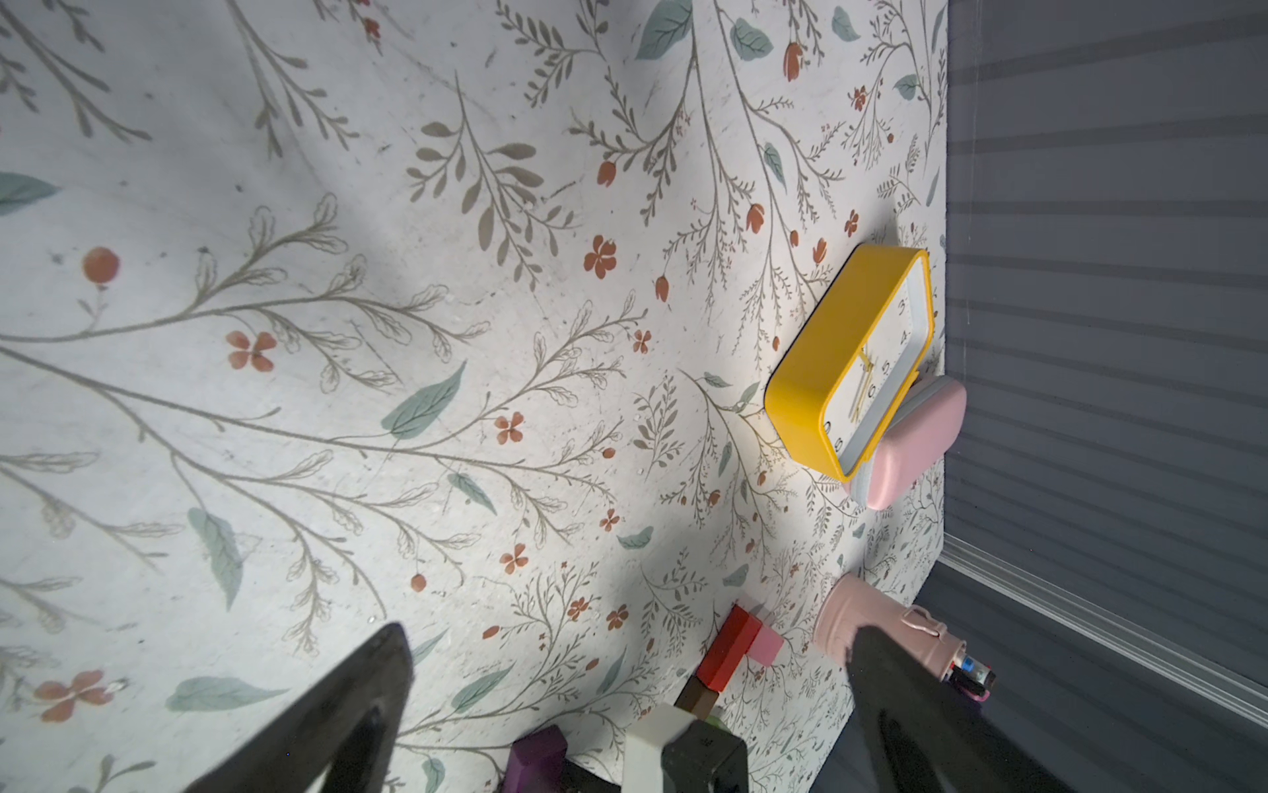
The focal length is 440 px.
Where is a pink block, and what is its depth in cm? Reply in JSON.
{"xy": [768, 642], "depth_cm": 37.9}
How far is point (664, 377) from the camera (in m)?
0.24
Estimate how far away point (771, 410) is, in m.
0.30
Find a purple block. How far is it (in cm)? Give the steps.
Pixel: (535, 766)
Endpoints: (509, 755), (563, 765)
Apparent size = sqrt((563 - 509)^2 + (765 - 755)^2) = 55 px
Actual size: about 3.1 cm
Depth = focal length * actual size / apparent size = 440 * 3.1 / 55 = 24.8 cm
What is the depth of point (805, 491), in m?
0.38
